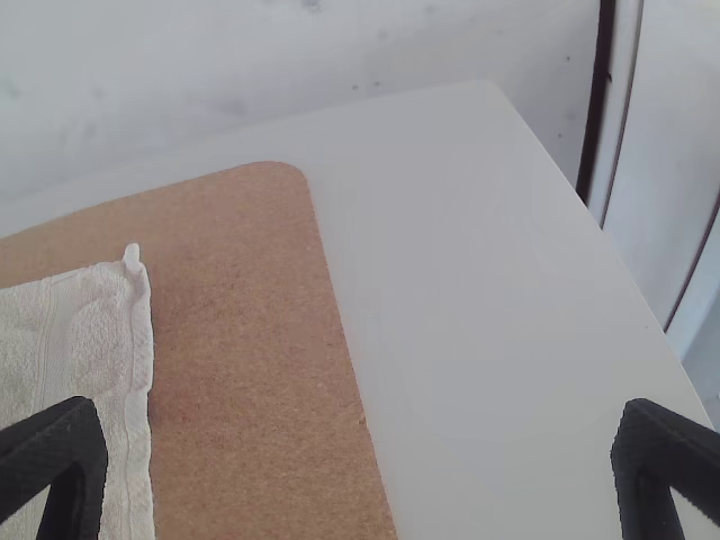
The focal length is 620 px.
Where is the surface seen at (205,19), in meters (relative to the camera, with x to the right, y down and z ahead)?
(-0.208, -0.337, 0.699)

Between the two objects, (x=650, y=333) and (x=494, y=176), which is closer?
(x=650, y=333)

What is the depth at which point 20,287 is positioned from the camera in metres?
0.407

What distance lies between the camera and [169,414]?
0.331m

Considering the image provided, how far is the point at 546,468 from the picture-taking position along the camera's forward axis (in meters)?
0.291

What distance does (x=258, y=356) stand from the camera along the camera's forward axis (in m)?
0.352

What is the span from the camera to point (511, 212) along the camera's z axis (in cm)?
41.1

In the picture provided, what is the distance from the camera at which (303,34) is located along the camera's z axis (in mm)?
751

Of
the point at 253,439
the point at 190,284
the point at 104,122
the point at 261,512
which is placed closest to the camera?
the point at 261,512

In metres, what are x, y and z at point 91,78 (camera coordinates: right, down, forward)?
(-0.372, -0.277, 0.712)

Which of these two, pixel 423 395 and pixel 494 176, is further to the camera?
pixel 494 176

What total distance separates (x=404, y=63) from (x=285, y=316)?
568 mm

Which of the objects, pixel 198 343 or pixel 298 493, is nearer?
pixel 298 493

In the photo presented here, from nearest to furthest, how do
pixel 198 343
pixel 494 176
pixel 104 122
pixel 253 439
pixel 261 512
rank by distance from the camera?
pixel 261 512 < pixel 253 439 < pixel 198 343 < pixel 494 176 < pixel 104 122

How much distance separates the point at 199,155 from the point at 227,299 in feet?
0.560

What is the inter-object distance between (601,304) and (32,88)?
744 millimetres

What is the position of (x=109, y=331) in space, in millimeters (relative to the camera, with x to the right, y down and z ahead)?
(-167, 30, 368)

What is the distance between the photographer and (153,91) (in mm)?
758

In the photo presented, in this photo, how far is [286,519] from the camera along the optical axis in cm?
28.7

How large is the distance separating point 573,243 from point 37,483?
0.368 metres

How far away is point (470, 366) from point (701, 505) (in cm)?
27.0

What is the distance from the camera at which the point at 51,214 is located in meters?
0.469

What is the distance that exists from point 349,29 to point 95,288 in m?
0.526
